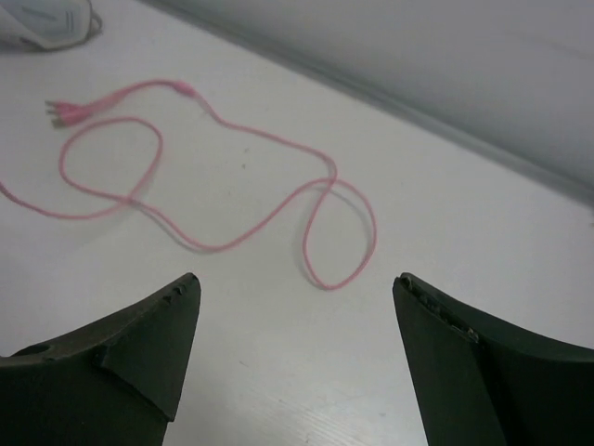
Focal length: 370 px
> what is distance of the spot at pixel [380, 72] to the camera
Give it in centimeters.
The camera is 61.5 cm from the spot at pixel [380, 72].
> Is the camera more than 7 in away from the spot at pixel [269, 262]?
yes
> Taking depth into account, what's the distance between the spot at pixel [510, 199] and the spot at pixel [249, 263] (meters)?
Roughly 0.390 m.
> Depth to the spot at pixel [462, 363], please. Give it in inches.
3.5 in from the camera.
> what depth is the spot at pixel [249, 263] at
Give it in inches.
I'd estimate 16.9 in.
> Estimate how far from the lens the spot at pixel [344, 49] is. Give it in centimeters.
The depth is 61.3 cm.
